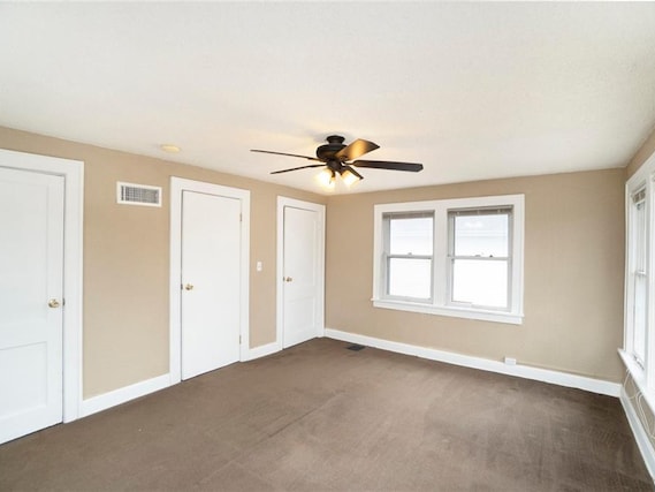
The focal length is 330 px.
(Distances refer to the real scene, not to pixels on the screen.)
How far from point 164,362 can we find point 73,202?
175 centimetres

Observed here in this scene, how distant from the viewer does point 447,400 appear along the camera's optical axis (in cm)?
317

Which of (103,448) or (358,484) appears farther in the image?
(103,448)

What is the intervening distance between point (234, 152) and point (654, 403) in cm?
367

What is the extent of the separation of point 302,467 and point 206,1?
258cm

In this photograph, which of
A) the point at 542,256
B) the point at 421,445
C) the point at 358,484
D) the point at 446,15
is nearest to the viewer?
the point at 446,15

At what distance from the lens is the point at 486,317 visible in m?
3.97

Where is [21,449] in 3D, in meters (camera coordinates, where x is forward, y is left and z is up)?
(2.47, 2.19, -1.46)

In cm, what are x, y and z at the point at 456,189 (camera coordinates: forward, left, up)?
(421, -167, 73)

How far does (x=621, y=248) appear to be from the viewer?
127 inches

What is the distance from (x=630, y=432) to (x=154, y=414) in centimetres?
396

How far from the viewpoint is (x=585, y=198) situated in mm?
3402

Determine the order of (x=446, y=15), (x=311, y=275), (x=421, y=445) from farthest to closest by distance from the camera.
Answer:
(x=311, y=275) > (x=421, y=445) > (x=446, y=15)

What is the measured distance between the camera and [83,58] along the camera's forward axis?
1609 millimetres

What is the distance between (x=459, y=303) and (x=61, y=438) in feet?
13.7

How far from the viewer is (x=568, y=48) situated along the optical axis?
1.38 m

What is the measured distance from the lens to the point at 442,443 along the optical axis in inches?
97.1

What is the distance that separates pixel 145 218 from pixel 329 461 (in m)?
2.73

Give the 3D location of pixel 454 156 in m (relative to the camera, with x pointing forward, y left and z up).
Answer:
(3.03, -1.19, 0.84)

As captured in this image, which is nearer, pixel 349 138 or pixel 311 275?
pixel 349 138

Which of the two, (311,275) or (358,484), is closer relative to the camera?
(358,484)

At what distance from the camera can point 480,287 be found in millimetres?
4129

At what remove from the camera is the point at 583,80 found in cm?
163
